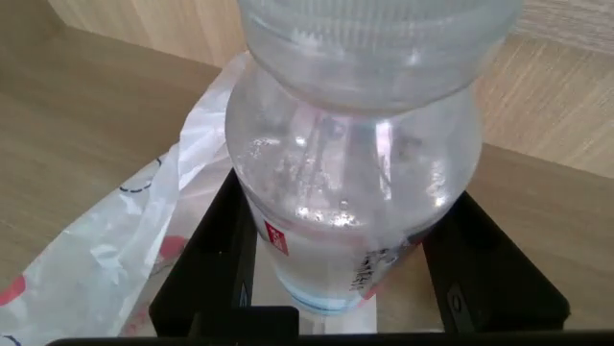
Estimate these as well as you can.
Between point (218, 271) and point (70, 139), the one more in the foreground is point (218, 271).
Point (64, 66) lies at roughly 18.7 inches from the camera.
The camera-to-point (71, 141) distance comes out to 15.9 inches.
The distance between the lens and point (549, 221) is 13.2 inches.
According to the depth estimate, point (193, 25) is 15.4 inches from the camera.
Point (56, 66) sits 18.7 inches from the camera.
